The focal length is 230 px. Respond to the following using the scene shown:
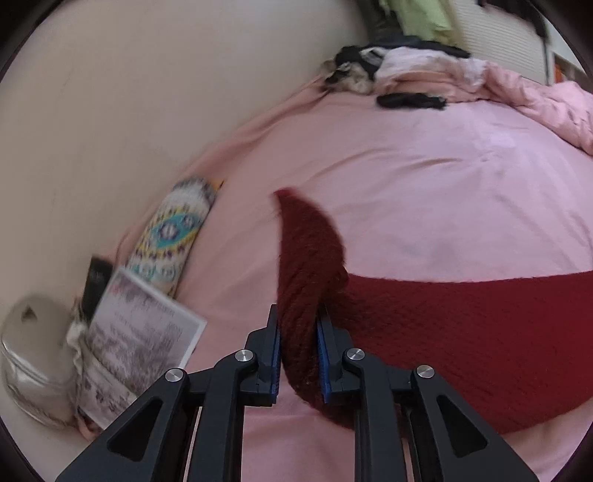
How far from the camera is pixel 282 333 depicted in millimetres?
93

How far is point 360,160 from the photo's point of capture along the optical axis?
0.317 meters

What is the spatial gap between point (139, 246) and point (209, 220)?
10.5 centimetres

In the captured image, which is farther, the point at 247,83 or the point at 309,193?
the point at 247,83

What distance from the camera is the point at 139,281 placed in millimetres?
211

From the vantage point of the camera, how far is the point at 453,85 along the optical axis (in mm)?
442

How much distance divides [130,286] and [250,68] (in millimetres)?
516

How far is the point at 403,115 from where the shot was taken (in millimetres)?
414

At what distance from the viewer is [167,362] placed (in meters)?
0.173

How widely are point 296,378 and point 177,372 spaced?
51 mm

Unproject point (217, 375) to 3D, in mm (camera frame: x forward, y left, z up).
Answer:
(63, 25, -40)

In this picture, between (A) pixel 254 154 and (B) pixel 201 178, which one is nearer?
(B) pixel 201 178

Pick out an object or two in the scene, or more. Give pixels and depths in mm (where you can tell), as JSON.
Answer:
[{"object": "patterned pillow", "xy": [174, 230], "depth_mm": 259}, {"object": "jar", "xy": [30, 356]}]

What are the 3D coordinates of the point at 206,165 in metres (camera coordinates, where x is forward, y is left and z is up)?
(0.362, 0.157, 0.153)

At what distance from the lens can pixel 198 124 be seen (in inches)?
13.70

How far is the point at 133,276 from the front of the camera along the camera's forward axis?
21.2cm

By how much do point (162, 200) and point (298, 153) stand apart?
23.2 cm

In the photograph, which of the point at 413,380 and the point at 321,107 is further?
the point at 321,107
